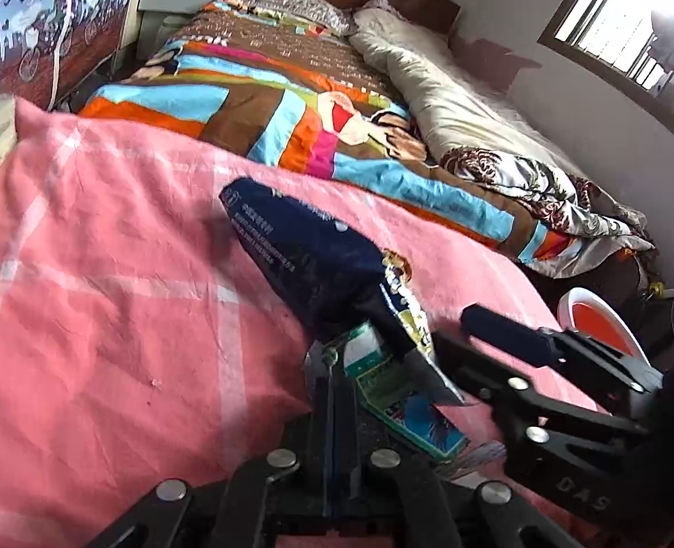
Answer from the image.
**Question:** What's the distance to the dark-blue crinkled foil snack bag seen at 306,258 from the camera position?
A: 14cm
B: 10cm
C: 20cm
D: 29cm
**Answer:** A

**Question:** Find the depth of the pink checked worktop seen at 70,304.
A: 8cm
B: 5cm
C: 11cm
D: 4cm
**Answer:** C

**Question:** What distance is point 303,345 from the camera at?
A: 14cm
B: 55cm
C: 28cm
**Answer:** A

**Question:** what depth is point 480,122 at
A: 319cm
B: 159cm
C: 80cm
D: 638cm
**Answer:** C

